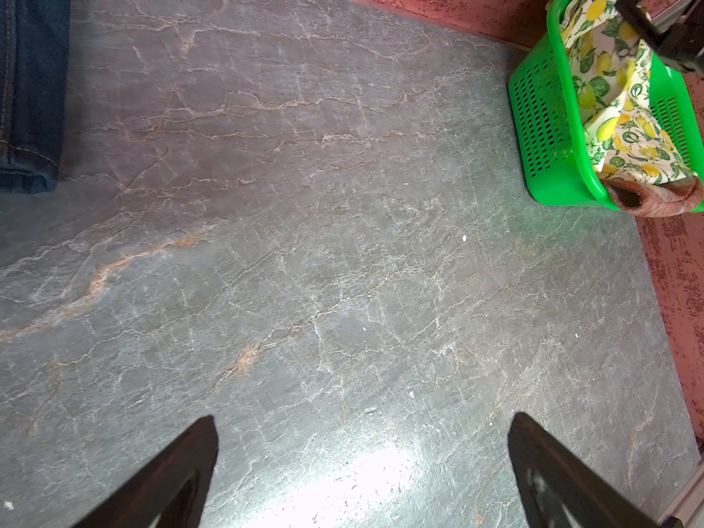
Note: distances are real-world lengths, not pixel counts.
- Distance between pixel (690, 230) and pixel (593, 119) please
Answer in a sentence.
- A straight line from pixel (690, 230) to pixel (593, 119) would be 0.38 m long.
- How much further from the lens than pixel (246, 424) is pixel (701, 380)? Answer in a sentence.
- Relative to pixel (246, 424), pixel (701, 380) is further back by 0.30 m.
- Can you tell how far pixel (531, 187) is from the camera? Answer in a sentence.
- Pixel (531, 187) appears at a camera distance of 0.41 m.
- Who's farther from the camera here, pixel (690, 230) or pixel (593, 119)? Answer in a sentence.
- Between pixel (690, 230) and pixel (593, 119), the greater distance from the camera belongs to pixel (690, 230).
